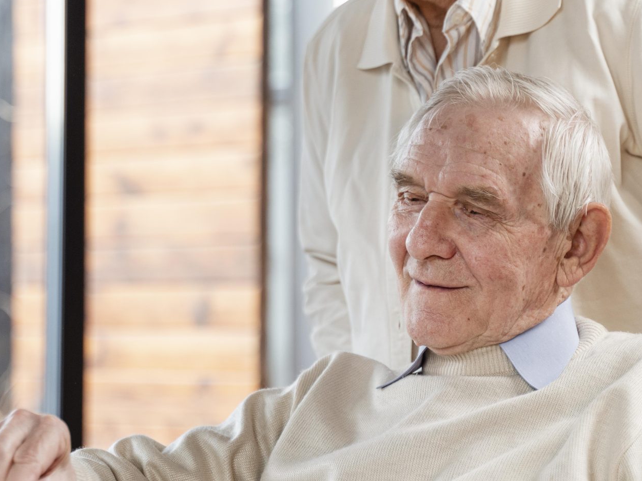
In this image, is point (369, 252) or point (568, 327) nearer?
point (568, 327)

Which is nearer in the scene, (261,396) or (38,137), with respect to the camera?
(261,396)

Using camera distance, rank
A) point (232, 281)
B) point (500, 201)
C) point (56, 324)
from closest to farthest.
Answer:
point (500, 201), point (56, 324), point (232, 281)

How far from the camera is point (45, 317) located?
376 cm

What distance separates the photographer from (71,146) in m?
3.71

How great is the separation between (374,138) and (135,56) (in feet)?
7.77

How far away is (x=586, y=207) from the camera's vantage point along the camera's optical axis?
1647mm

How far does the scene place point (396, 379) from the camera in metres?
1.69

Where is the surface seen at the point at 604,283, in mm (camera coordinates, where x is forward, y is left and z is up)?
(1883, -407, -61)

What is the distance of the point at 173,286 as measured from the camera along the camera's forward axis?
14.3ft

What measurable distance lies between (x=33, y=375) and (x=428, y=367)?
2.32 m

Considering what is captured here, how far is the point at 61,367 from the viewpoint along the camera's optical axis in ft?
12.2

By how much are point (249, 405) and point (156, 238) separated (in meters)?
2.57

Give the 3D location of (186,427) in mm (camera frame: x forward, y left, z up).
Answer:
(4447, 470, -654)

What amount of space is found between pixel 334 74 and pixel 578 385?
80 cm

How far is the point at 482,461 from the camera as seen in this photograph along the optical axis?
5.01 ft

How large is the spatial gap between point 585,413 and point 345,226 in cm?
68

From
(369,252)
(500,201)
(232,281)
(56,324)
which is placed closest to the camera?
(500,201)

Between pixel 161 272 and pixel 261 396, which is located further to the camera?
pixel 161 272

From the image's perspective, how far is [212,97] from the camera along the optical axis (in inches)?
176

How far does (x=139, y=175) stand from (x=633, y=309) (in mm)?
2620

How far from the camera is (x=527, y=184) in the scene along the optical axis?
161 centimetres

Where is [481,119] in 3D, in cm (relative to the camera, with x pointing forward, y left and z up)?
(162, -20, 15)
